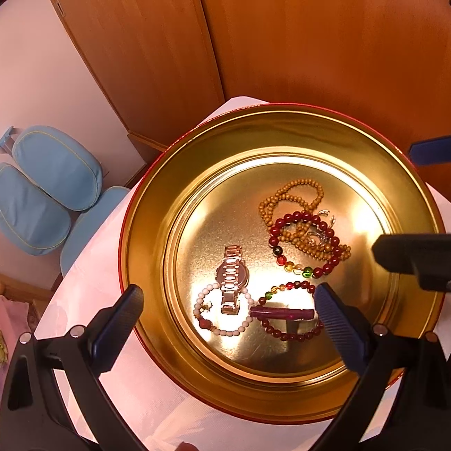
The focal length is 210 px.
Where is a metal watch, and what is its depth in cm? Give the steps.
Pixel: (232, 274)
Edge pixels: (227, 314), (236, 245)
Span in the image = √((236 − 227)² + (314 − 245)²) = 70 px
Real span ≈ 6.7 cm
Distance from the camera = focal length × real span ÷ span in the image = 210 × 6.7 ÷ 70 = 20.1 cm
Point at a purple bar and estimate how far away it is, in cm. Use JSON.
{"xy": [261, 312], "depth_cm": 17.8}
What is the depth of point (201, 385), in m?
0.116
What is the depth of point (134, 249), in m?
0.169
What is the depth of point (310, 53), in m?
0.236
